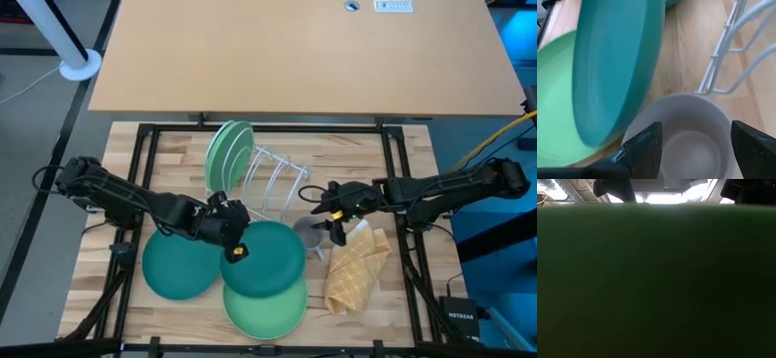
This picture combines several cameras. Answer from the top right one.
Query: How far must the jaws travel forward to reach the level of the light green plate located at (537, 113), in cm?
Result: Roughly 18.9 cm.
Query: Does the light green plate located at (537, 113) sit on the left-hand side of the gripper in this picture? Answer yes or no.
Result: Yes.
